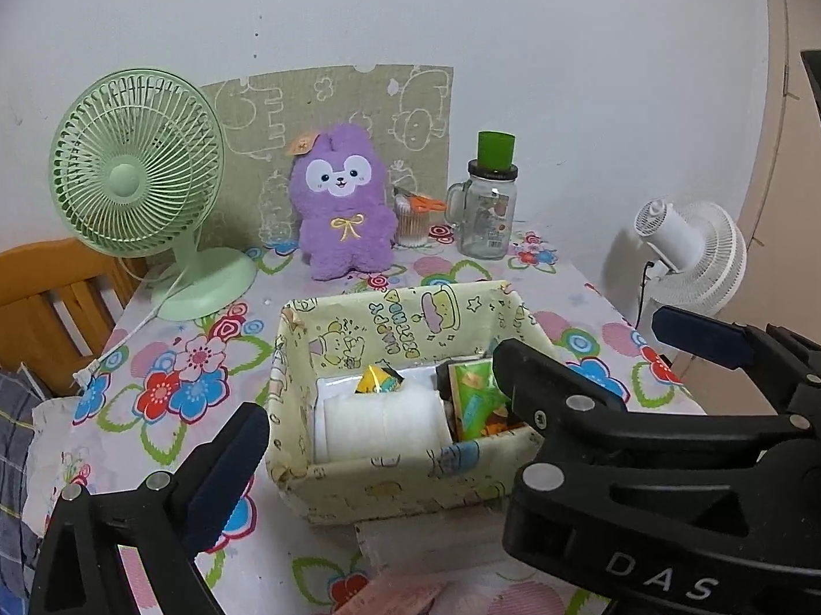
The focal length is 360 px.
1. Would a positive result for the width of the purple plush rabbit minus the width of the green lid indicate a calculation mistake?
no
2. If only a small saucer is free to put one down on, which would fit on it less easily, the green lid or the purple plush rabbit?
the purple plush rabbit
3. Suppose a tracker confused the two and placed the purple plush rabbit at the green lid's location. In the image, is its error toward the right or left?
right
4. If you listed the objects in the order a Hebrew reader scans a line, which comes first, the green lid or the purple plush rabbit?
the green lid
